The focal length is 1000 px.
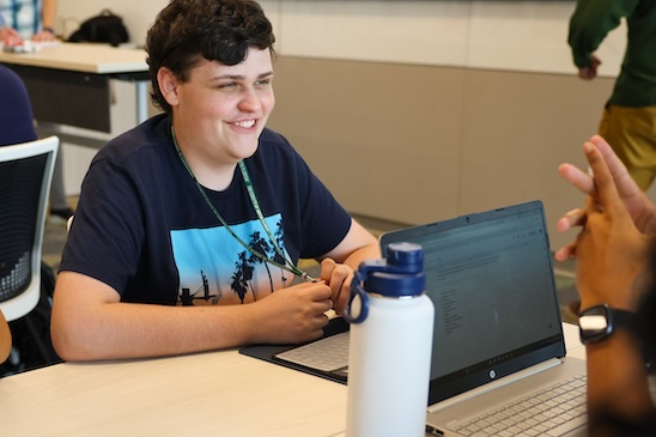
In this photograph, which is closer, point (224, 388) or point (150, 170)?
point (224, 388)

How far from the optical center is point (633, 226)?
4.19 ft

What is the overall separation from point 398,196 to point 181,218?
10.7 ft

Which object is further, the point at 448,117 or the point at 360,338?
the point at 448,117

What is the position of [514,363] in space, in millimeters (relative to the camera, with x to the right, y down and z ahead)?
(268, 210, 1463)

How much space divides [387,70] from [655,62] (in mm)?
1528

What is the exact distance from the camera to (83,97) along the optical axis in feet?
15.4

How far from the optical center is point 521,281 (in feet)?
4.84

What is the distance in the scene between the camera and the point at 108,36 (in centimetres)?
616

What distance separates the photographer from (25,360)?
2804 millimetres

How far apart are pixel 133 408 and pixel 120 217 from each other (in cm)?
47

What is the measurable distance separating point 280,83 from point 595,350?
4.47 m

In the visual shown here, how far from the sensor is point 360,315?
3.56 ft

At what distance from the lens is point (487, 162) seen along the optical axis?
180 inches

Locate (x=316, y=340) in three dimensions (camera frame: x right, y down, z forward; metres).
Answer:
(-0.02, 0.20, 1.63)

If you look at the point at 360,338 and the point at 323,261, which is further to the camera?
the point at 323,261

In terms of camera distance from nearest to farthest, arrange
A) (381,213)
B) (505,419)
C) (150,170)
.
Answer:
(505,419) → (150,170) → (381,213)

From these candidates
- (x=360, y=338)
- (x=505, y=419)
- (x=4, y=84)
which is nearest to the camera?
(x=360, y=338)

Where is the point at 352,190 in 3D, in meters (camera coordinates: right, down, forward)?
(0.12, -0.14, 5.20)

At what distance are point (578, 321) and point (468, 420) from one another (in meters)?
0.23

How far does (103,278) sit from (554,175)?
3.06m

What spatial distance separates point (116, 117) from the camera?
6.37m

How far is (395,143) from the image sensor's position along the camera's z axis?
4935 mm
